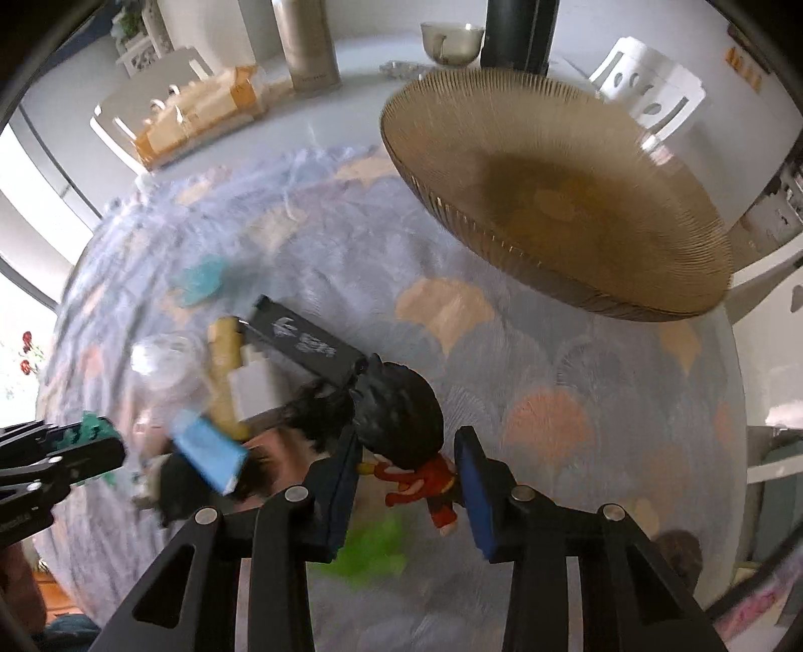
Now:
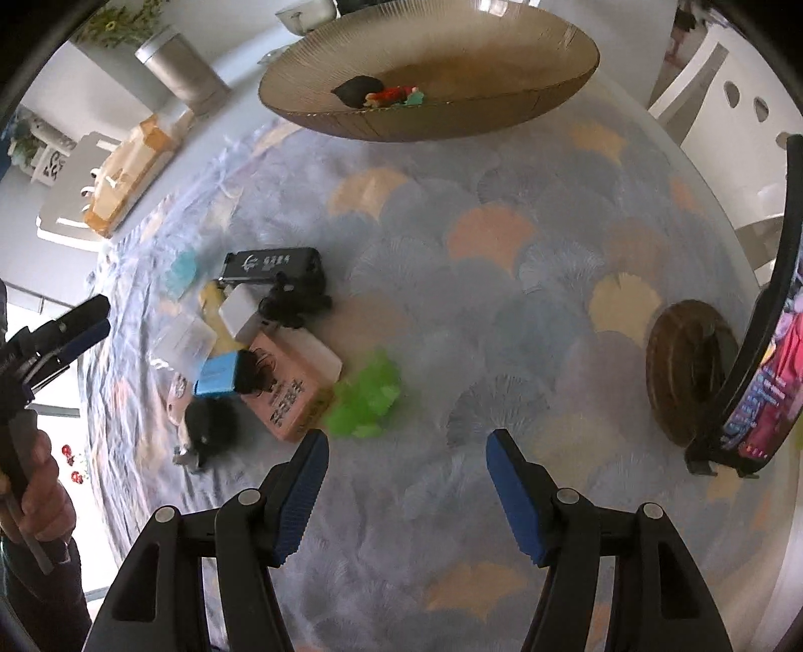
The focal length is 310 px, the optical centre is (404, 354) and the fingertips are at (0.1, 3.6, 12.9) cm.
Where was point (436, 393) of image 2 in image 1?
[432, 568]
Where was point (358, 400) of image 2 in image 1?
[356, 547]
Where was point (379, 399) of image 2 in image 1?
[381, 561]
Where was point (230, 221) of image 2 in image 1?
[278, 250]
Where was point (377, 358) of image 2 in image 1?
[392, 521]
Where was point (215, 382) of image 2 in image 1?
[205, 459]
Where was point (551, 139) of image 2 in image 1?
[641, 325]
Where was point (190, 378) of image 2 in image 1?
[171, 419]
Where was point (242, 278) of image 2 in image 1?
[268, 338]
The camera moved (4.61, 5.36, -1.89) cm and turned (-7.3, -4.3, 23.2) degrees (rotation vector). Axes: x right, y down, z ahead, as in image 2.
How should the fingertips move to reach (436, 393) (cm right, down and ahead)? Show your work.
In image 1: (432, 568)
Lens distortion: too large to triangulate
Depth ≈ 16.0 cm
Right of the camera = (x − centre x) × depth / focal length = (436 − 404) × 16.0 / 310 = 1.7 cm
Down from the camera = (y − centre y) × depth / focal length = (393 − 354) × 16.0 / 310 = 2.0 cm
From the fingertips = (right, down, depth) − fingertips = (1.7, 2.0, 16.0) − (0.1, 3.6, 12.9) = (1.6, -1.6, 3.1) cm
Would the fingertips close on that exact spot? no
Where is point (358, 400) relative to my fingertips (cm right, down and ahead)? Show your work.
In image 1: (356, 547)
Lens distortion: too large to triangulate
Depth ≈ 15.1 cm
Right of the camera = (x − centre x) × depth / focal length = (358 − 404) × 15.1 / 310 = -2.2 cm
Down from the camera = (y − centre y) × depth / focal length = (400 − 354) × 15.1 / 310 = 2.2 cm
From the fingertips = (right, down, depth) − fingertips = (-2.2, 2.2, 15.1) − (0.1, 3.6, 12.9) = (-2.3, -1.4, 2.2) cm
Would the fingertips close on that exact spot? no
